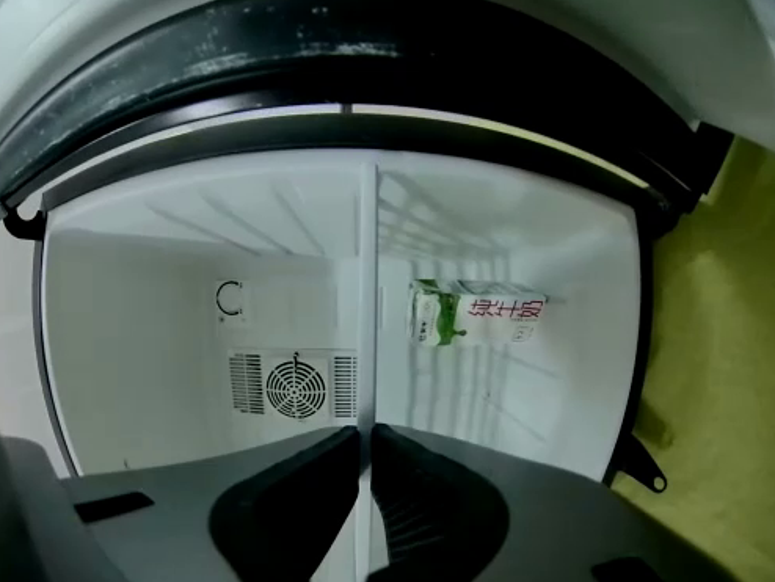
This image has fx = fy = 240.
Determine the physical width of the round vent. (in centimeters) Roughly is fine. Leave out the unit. 8
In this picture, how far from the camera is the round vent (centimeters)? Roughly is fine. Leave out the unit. 29
